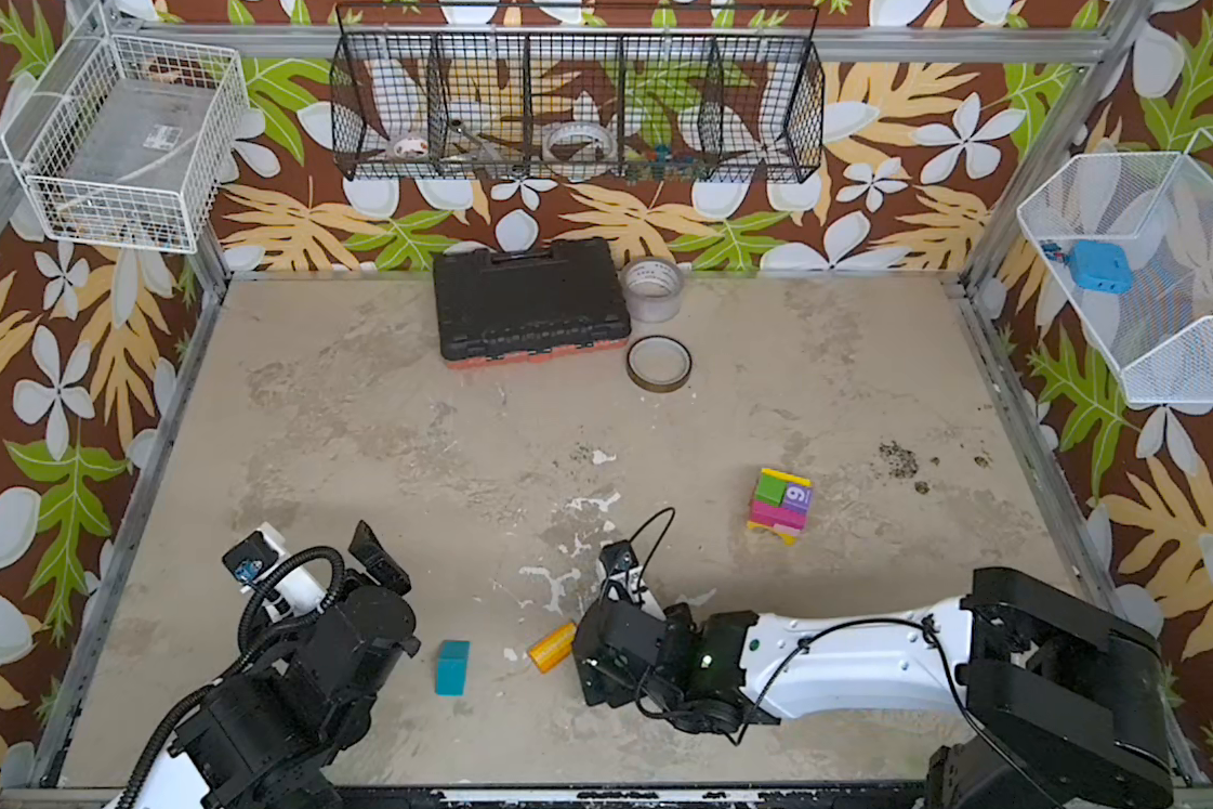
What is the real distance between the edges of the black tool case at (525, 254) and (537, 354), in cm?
18.6
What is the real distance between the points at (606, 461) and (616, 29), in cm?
52.9
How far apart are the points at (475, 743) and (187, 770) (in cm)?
34.9
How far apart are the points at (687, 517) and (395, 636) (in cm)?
48.0
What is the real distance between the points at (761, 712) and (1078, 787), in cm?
20.5
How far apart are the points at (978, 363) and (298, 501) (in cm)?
96.4
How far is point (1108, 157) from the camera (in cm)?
96.2
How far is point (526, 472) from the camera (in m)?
1.012
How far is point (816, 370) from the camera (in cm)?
112.0
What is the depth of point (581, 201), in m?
1.160
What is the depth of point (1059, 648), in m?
0.491
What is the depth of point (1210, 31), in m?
0.823
